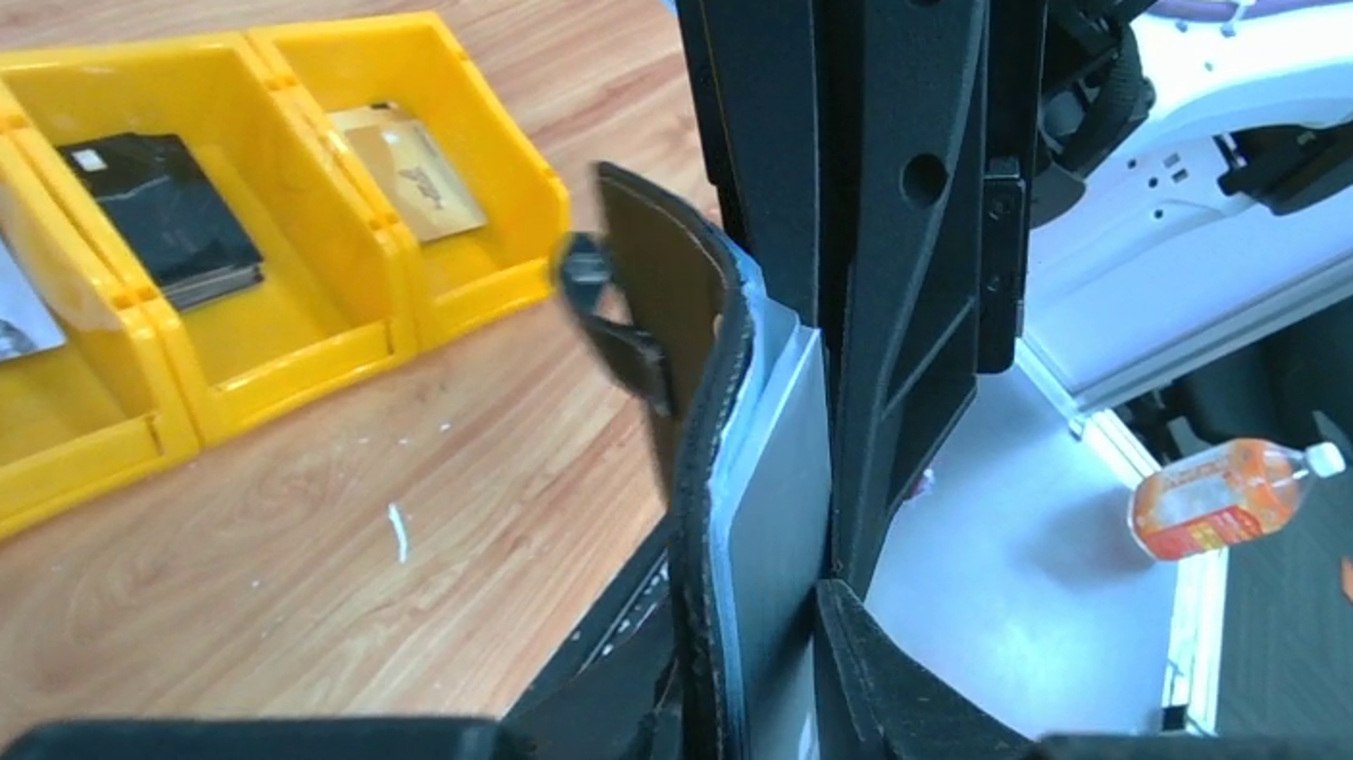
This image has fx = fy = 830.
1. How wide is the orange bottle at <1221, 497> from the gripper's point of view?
roughly 10.2 cm
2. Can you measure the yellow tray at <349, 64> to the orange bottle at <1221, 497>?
Approximately 83.1 cm.
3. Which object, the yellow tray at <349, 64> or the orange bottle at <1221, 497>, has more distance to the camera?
My answer is the orange bottle.
